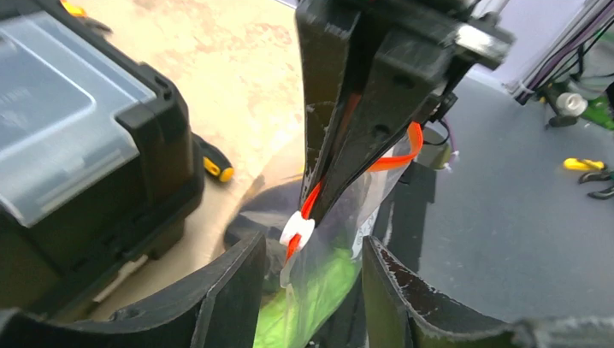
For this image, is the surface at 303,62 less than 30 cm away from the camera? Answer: yes
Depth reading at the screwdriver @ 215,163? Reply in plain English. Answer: Roughly 45 cm from the viewpoint.
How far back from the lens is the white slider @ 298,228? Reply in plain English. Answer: Roughly 19 cm from the viewpoint.
